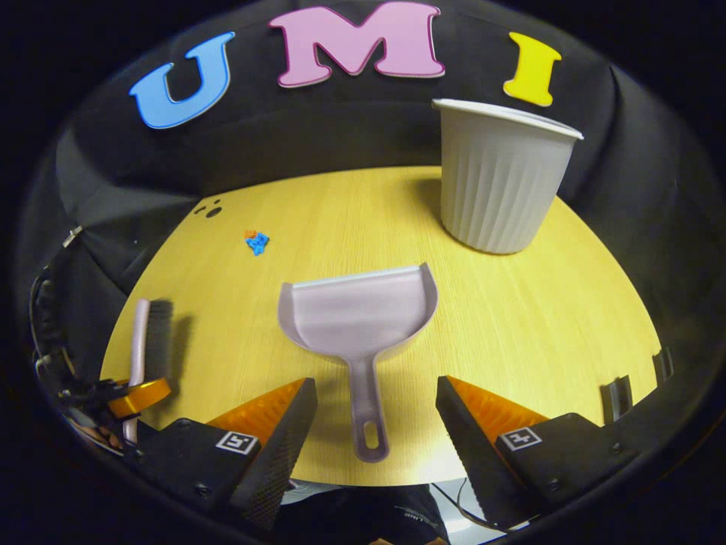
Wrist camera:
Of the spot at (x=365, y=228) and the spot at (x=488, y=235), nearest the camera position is the spot at (x=488, y=235).
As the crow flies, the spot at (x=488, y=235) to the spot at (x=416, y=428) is 30.5cm.
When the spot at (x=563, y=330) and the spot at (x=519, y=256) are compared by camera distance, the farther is the spot at (x=519, y=256).
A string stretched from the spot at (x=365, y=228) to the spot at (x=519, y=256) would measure 27.4cm.
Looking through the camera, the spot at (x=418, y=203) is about 47.2cm away.
